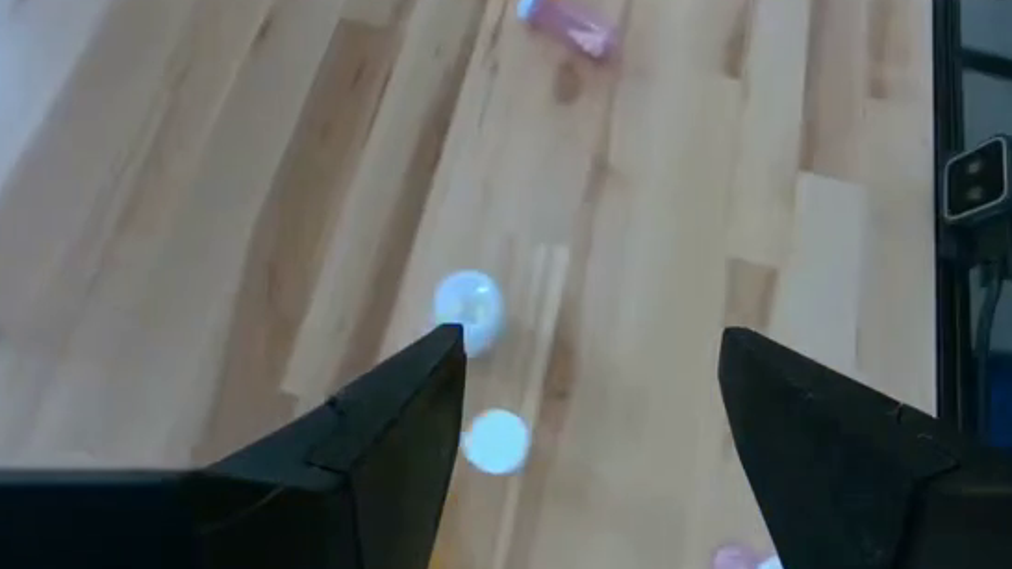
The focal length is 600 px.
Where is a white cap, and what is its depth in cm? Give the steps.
Position in the image: (495, 440)
Endpoints: (495, 410), (495, 473)
Size in the image = 473 − 410 = 63 px
Physical size ≈ 2.5 cm
Distance from the camera = focal length × physical size / size in the image = 600 × 2.5 / 63 = 23.8 cm
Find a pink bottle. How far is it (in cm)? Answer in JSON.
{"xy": [549, 12], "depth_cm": 39.2}
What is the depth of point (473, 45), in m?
0.383
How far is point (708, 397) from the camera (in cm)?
32.8
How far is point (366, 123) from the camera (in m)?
0.356
